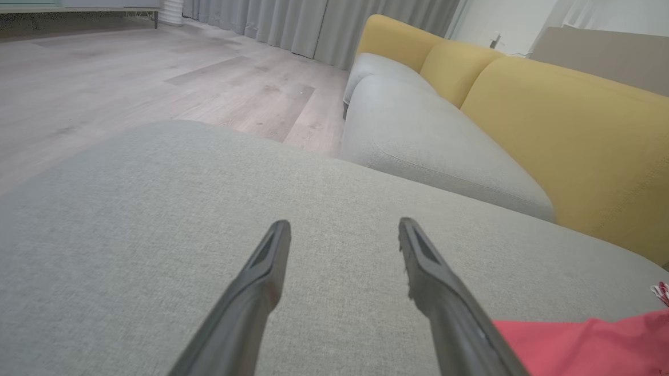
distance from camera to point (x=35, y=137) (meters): 0.86
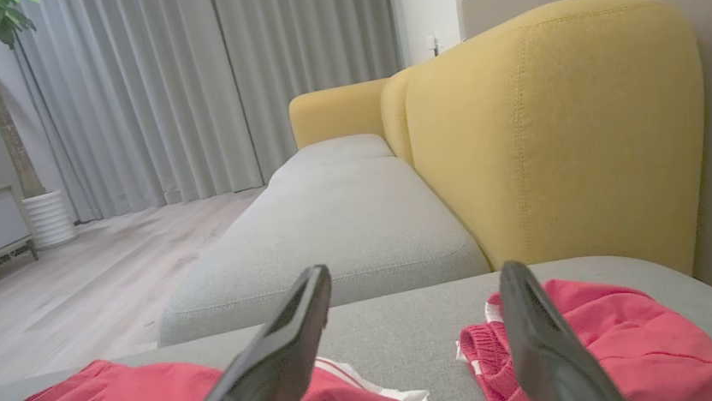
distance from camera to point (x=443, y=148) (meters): 1.00
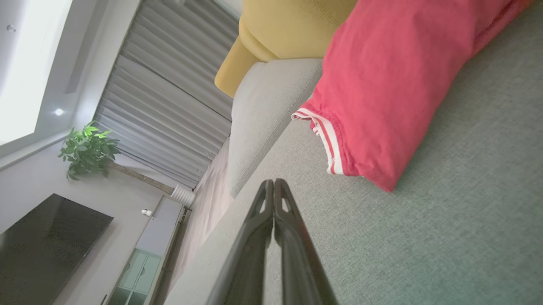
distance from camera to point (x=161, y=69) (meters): 3.36
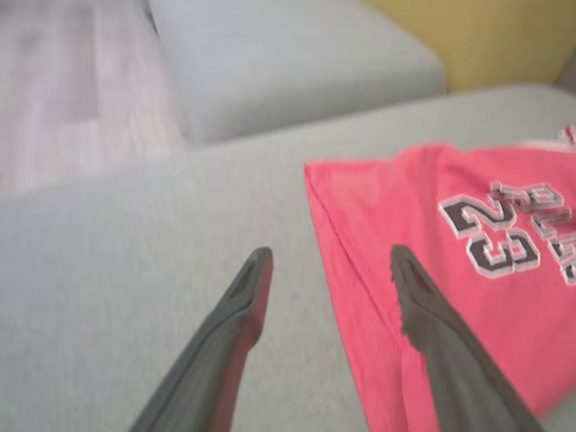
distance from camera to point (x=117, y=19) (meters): 1.70
